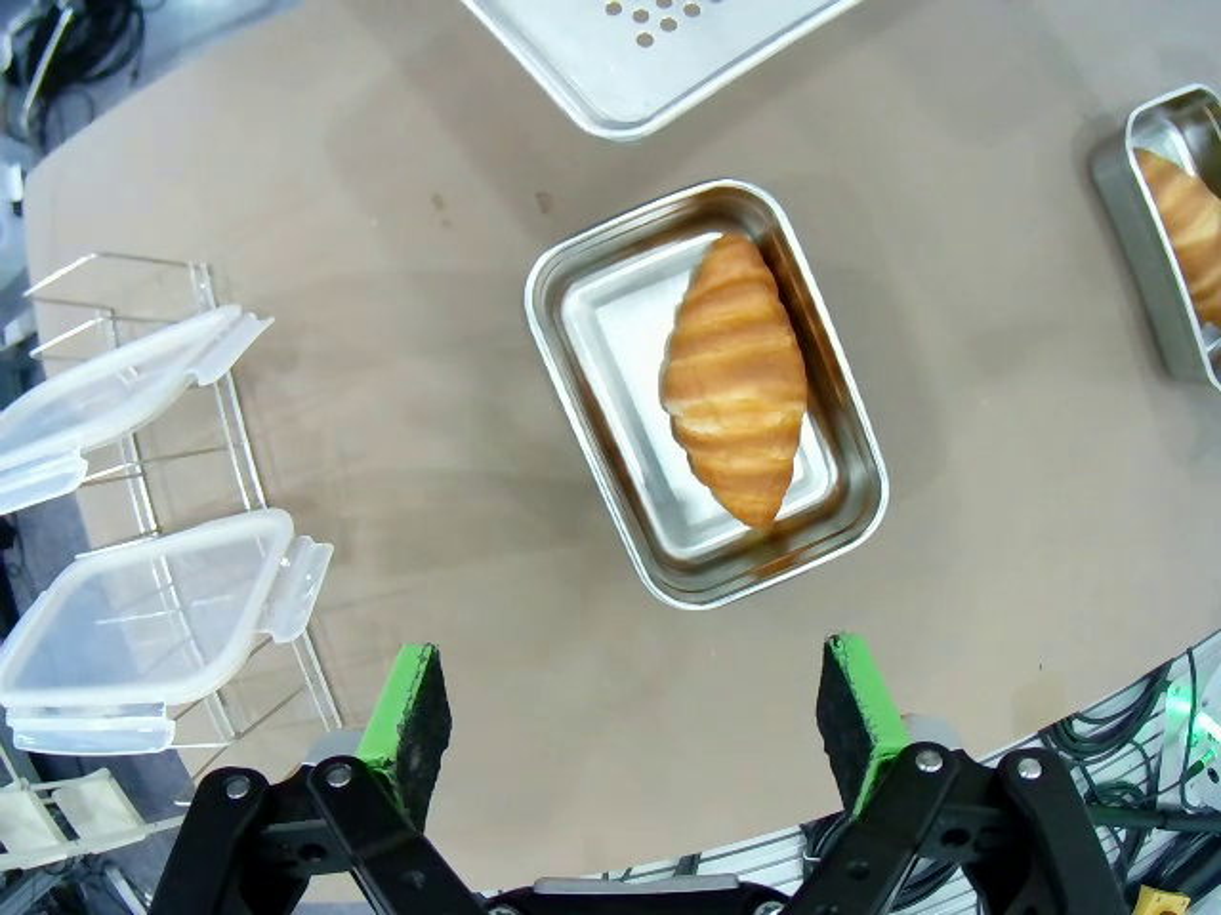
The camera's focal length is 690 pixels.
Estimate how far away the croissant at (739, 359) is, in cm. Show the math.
True size: about 11.9 cm
Edge pixels: (712, 492), (761, 259)
Size in pixels = sqrt((761 - 712)^2 + (492 - 259)^2) = 238 px
Distance = focal length * true size / size in pixels = 690 * 11.9 / 238 = 34.5 cm
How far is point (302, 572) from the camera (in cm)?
29.0
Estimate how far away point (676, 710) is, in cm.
38.7
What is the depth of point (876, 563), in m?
0.373
